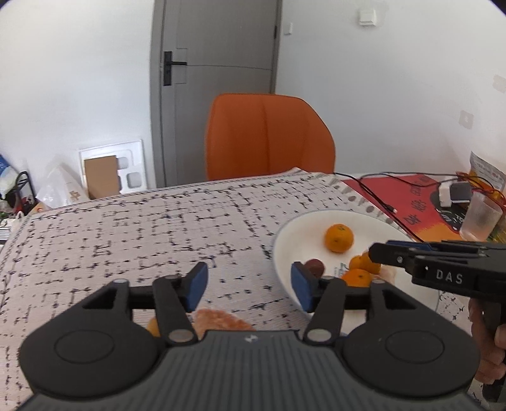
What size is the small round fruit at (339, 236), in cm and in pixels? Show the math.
Physical size ≈ 3.7 cm
Edges: (339, 223), (339, 253)
Size in pixels = 253 - 223 = 30 px
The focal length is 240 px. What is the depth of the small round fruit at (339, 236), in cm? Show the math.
Distance = focal length · physical size / size in pixels = 240 · 3.7 / 30 = 29.6 cm
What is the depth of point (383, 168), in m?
0.89
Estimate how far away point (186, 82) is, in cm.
132.4
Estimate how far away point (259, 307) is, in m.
0.22
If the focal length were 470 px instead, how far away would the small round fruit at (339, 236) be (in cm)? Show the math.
Distance = focal length · physical size / size in pixels = 470 · 3.7 / 30 = 58.0 cm
